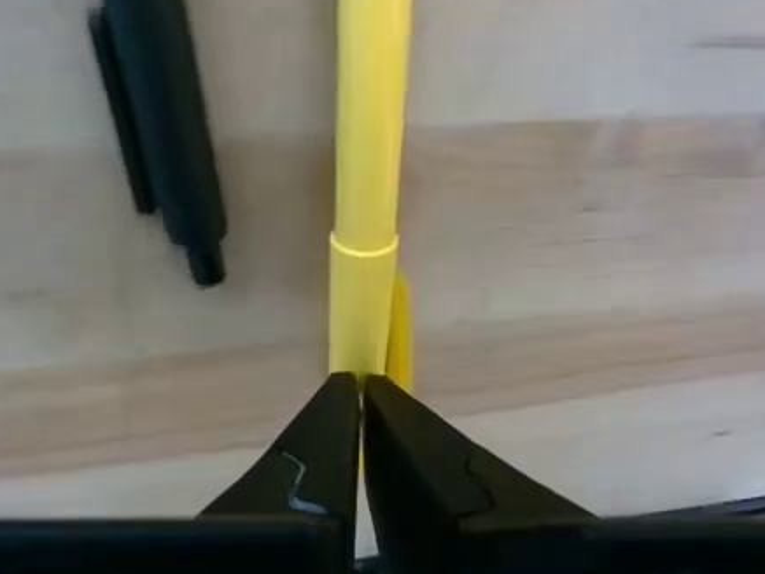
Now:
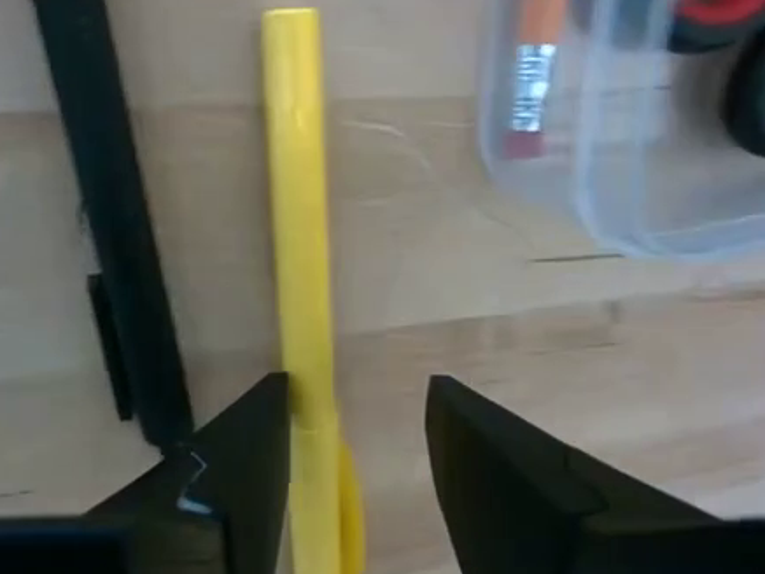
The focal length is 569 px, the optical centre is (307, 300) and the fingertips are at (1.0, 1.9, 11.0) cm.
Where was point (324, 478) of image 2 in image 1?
[374, 306]
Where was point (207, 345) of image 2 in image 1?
[252, 127]
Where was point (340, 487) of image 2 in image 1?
[391, 322]
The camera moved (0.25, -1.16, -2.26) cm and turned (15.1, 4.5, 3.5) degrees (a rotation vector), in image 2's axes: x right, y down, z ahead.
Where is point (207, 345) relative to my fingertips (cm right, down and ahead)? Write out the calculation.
Match in image 1: (252, 127)
Lens distortion: small
Without the rotation = (252, 127) rotated by (-15.1, -4.5, -3.5) degrees = (204, 286)
Shift in y = 286 − 345 = -59 px
Pixels from centre = 286 − 300 = -14 px
Depth = (focal length × move down − pixels from centre × move ahead) / shift = (569 × (-1.16) − (-14) × (-2.26)) / (-59) = (-660.04 − 31.64) / (-59) = -691.68 / (-59) = 11.7 cm
Right of the camera = (x − centre x) × depth / focal length = (207 − 307) × 11.7 / 569 = -2.1 cm
Down from the camera = (y − centre y) × depth / focal length = (345 − 300) × 11.7 / 569 = 0.9 cm
Offset = (right, down, depth) − fingertips = (-2.1, 0.9, 11.7) − (1.0, 1.9, 11.0) = (-3.1, -1.0, 0.7) cm
If I closed now, would that point be between the fingertips? maybe
